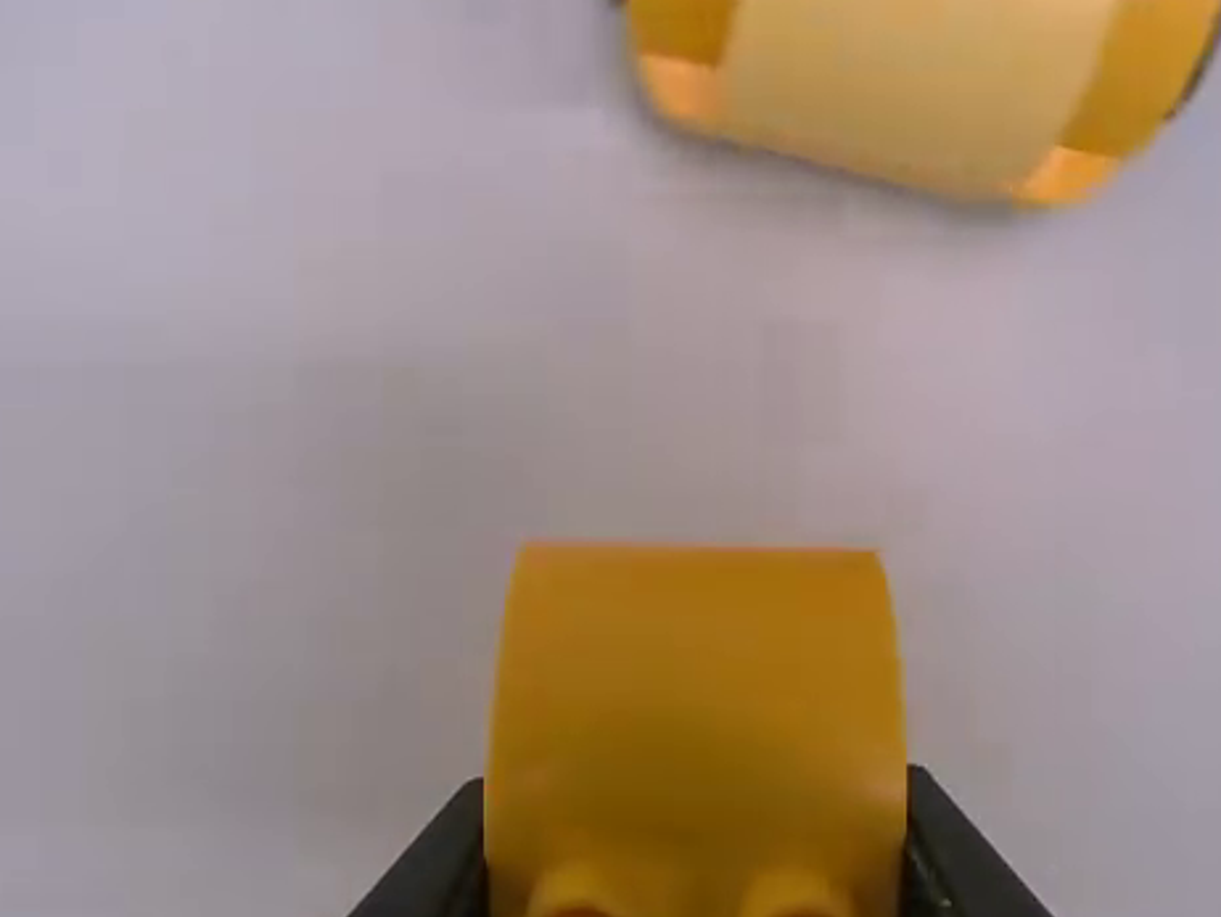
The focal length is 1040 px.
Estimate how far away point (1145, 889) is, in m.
0.140
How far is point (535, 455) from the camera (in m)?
0.133
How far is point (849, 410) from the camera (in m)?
0.132
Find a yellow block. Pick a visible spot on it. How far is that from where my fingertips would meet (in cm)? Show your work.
Where the fingertips would meet: at (702, 831), depth ≈ 9.5 cm
Yellow block: at (701, 765), depth ≈ 7.4 cm
Ahead = object depth - fingertip depth = 7.4 - 9.5 = -2.1 cm
Right of the fingertips ≈ 0.0 cm
Down from the fingertips ≈ -1.2 cm
Total distance = √(ahead² + right² + down²) = √((-2.1)² + 0.0² + (-1.2)²) = 2.4 cm
